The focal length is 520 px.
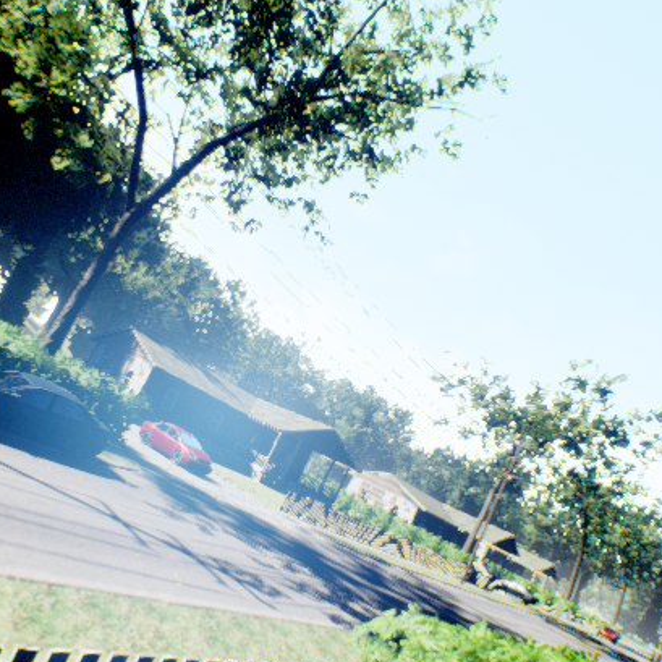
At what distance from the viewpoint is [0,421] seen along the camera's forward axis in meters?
12.0

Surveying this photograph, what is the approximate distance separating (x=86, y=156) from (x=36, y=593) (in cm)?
5004

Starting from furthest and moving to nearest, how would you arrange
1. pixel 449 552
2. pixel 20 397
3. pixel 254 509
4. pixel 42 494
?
pixel 449 552 > pixel 254 509 > pixel 20 397 > pixel 42 494

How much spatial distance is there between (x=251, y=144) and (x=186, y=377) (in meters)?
20.4

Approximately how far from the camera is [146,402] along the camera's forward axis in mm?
20261

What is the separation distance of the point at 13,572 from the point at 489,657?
588 cm

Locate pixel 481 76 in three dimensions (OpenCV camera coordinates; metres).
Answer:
(5.26, -9.03, 20.69)

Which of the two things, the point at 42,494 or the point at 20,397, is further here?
the point at 20,397

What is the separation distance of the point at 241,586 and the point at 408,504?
55.2 meters

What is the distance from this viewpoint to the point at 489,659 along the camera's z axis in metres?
6.12

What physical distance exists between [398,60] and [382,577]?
788 inches

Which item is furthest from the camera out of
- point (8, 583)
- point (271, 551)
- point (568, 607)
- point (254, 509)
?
point (568, 607)

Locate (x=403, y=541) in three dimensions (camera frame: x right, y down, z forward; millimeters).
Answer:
(4950, 14837, 35615)

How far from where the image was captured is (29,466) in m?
10.7

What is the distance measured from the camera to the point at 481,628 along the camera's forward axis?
6.66 metres

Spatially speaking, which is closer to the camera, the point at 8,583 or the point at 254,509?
the point at 8,583

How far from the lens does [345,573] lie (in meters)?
17.8

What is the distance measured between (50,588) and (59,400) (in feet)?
28.6

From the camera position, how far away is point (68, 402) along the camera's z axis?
13455mm

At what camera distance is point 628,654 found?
5858 cm

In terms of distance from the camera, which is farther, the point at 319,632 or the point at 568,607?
the point at 568,607

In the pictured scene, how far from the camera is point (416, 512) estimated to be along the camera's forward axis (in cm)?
6114

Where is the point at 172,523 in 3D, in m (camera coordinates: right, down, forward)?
(-4.01, 4.87, 12.20)
